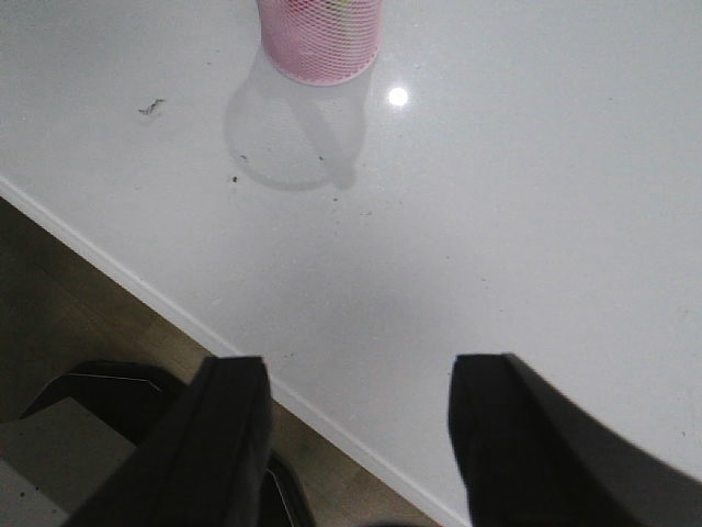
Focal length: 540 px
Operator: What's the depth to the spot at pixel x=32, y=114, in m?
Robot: About 0.351 meters.
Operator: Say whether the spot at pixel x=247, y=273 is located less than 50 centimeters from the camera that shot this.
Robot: Yes.
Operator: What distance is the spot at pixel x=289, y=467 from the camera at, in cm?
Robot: About 103.2 centimeters.
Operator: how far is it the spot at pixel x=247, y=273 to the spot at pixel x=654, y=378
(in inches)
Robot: About 9.8 inches.
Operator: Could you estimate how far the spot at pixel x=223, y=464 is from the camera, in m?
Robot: About 0.082 meters.
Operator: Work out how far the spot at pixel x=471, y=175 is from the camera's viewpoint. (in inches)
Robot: About 13.9 inches.
